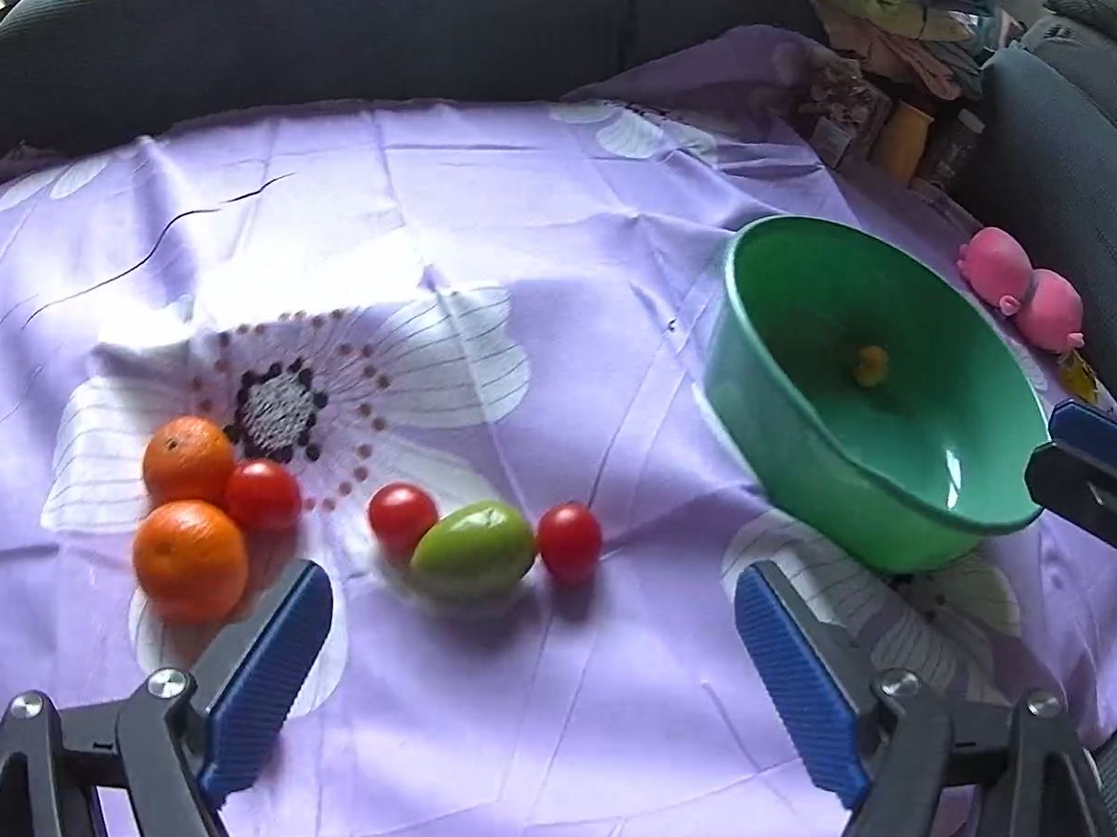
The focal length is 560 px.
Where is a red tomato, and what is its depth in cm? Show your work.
Location: (571, 538)
Edges: (558, 506), (583, 582)
Size in the image = sqrt((583 - 558)**2 + (582 - 506)**2) = 80 px
Real size ~ 3.0 cm
Distance = focal length * real size / size in the image = 560 * 3.0 / 80 = 21.0 cm
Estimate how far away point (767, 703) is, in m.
0.171
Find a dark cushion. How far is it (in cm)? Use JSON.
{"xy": [382, 5], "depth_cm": 42.5}
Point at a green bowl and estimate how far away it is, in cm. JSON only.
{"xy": [907, 468], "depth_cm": 27.3}
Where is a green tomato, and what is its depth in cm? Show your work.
Location: (474, 551)
Edges: (417, 582), (528, 526)
Size in the image = sqrt((528 - 417)**2 + (582 - 526)**2) = 124 px
Real size ~ 4.5 cm
Distance = focal length * real size / size in the image = 560 * 4.5 / 124 = 20.3 cm
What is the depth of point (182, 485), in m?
0.183
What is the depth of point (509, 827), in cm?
14.0
